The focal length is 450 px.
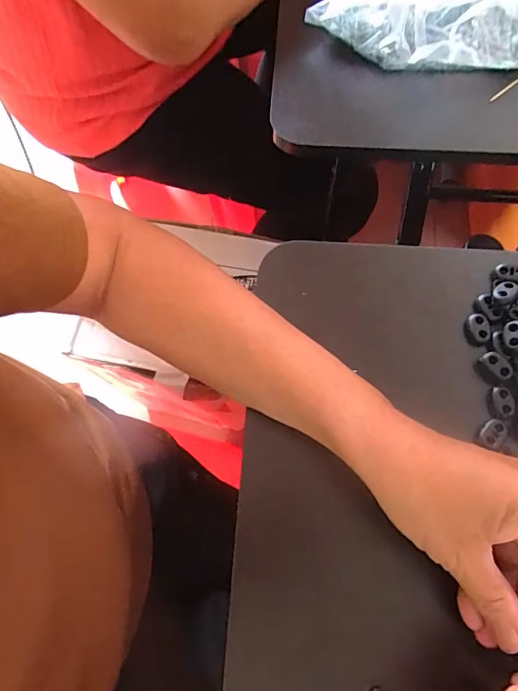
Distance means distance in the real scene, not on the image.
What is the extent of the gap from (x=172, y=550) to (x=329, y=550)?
8.21 inches

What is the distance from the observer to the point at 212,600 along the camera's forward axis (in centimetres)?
43.1

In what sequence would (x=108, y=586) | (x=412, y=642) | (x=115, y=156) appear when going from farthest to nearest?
(x=115, y=156)
(x=108, y=586)
(x=412, y=642)

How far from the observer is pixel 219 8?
0.405 metres

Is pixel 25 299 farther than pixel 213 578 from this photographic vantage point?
No

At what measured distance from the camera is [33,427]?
0.810ft

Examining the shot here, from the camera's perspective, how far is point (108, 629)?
13.62 inches

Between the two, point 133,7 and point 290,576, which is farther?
point 133,7

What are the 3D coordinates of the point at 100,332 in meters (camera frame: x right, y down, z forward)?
(-0.228, -0.020, 0.660)

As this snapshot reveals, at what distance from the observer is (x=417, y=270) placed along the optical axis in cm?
31.9

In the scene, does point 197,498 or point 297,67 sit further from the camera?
point 197,498

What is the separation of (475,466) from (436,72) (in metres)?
0.353

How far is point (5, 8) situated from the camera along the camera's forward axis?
48.9 centimetres

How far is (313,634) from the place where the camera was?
27.1 cm

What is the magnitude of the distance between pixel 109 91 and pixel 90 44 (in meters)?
0.062

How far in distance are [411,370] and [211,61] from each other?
525 millimetres

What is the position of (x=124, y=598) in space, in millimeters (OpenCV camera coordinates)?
(-104, 197, 363)

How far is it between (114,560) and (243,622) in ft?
0.401

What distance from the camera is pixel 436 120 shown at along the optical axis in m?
0.381

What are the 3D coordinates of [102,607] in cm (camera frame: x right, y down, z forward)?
(-11.3, 18.9, 33.8)

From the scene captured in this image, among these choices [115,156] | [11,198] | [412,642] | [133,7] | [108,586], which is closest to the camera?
[11,198]

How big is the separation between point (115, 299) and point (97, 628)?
23.7 centimetres

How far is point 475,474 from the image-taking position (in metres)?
0.221
